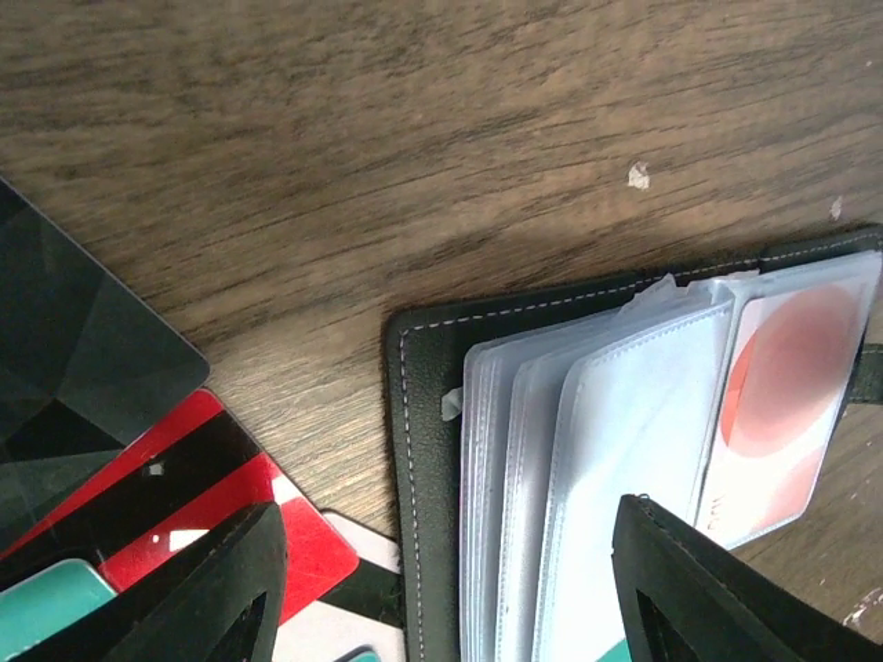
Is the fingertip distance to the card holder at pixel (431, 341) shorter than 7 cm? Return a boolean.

True

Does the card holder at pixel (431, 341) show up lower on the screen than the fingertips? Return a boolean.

False

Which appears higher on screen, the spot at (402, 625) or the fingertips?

The fingertips

